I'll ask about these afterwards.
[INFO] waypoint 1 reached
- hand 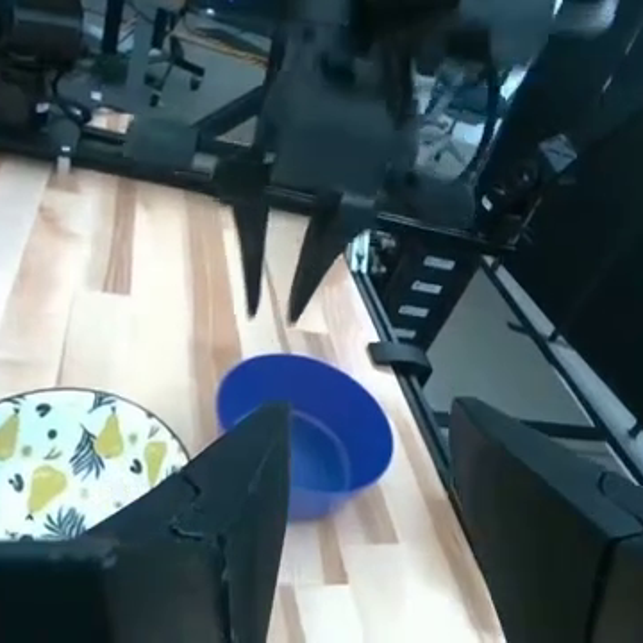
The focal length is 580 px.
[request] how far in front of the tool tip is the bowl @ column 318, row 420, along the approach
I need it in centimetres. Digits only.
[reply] 28.7
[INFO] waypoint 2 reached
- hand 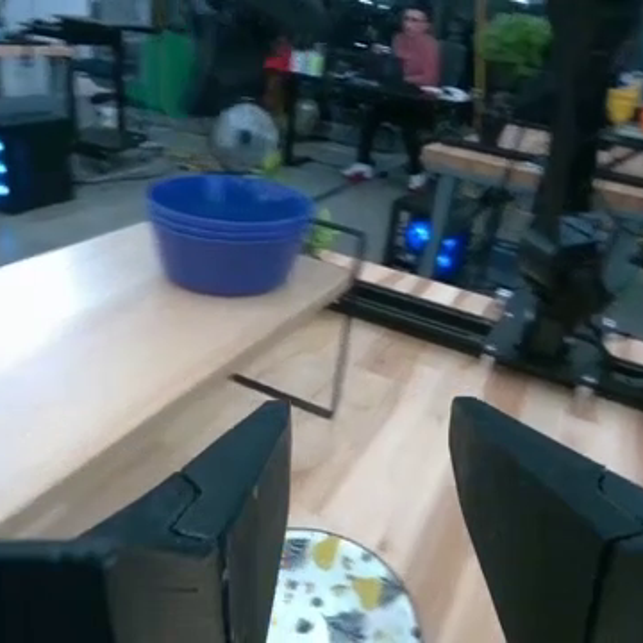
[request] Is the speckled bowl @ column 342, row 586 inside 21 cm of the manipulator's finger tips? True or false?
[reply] false
